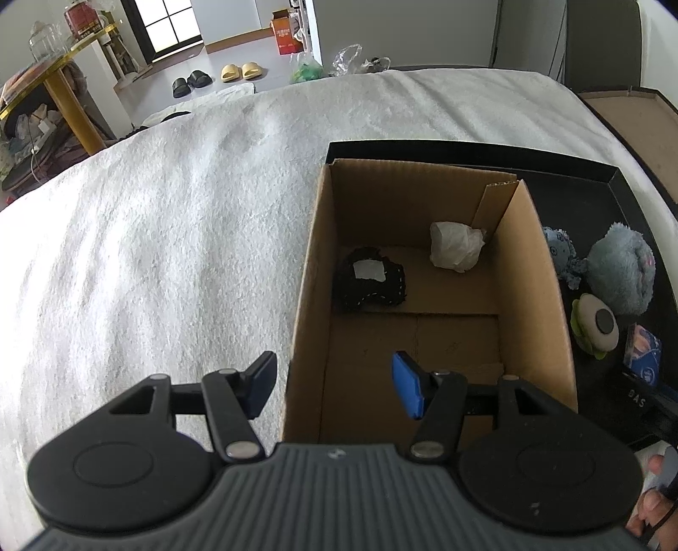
Prompt: Distance from camera: which is greater, the point at (x=483, y=268) or the point at (x=120, y=81)?
Response: The point at (x=120, y=81)

Prompt: Estimate depth: the point at (x=501, y=323). In cm, please.
Response: 21.9 centimeters

Prompt: Is the point at (x=350, y=233) nearer than 10 centimeters to the camera or not? True or false?
Response: False

Prompt: Say the depth of the point at (x=505, y=229). In cm, please.
Response: 21.3 centimeters

Prompt: i need the depth for the point at (x=376, y=26)
In cm, please.
Response: 100.8 centimeters

Prompt: Estimate the camera's range to the point at (x=579, y=233). In cm, please.
Response: 26.4 centimeters

